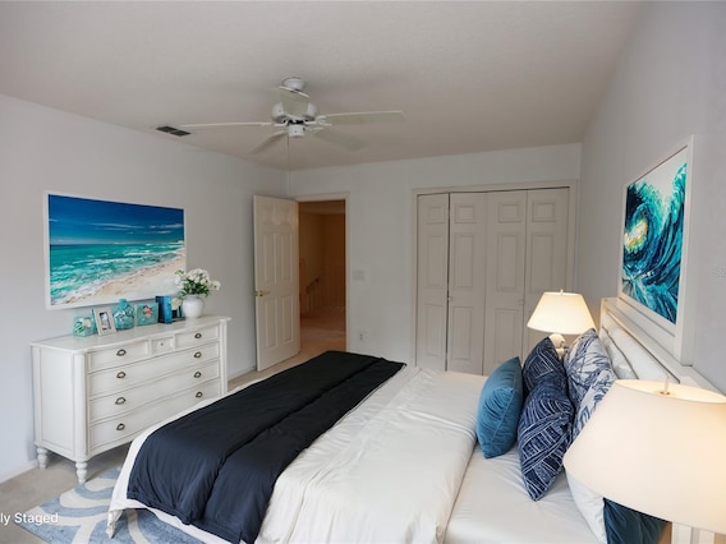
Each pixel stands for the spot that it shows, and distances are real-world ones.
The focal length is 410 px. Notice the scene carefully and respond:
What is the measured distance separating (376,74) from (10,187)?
95.2 inches

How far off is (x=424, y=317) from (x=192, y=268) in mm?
2559

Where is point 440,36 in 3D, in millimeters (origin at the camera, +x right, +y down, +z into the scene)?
(358, -1096, 1915)

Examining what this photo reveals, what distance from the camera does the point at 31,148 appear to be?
8.74 feet

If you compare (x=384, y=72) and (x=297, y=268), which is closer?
(x=384, y=72)

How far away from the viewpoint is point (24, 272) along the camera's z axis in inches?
104

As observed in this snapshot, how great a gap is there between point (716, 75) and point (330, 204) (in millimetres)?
6409

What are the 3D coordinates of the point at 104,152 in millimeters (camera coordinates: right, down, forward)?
(-2010, -927, 3111)

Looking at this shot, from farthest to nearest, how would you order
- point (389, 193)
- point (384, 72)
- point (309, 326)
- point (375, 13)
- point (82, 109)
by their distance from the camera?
point (309, 326) → point (389, 193) → point (82, 109) → point (384, 72) → point (375, 13)

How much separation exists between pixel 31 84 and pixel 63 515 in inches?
97.4

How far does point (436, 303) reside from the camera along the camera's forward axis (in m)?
4.67

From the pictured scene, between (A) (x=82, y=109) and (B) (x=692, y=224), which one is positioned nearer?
(B) (x=692, y=224)

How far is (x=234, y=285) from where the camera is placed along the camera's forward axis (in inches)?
175

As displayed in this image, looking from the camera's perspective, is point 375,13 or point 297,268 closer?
point 375,13

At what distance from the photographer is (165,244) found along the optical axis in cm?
360

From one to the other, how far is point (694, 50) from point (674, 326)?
0.80 meters

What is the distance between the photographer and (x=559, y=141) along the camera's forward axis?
12.7ft

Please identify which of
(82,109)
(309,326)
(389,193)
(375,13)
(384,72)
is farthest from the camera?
(309,326)

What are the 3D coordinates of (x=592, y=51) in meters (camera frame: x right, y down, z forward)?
(1.15, -1.11, 2.09)

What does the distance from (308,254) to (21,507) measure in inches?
264

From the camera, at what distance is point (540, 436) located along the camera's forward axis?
1.50m

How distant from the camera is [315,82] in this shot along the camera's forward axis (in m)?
2.38

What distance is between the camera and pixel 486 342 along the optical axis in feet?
14.7
